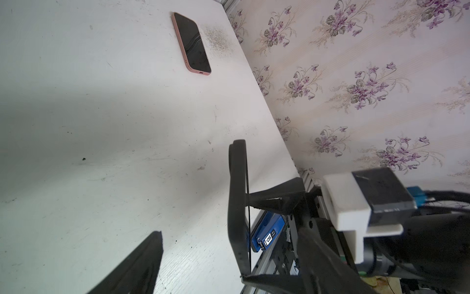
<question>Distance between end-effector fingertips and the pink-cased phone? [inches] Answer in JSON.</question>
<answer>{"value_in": 15.4}</answer>
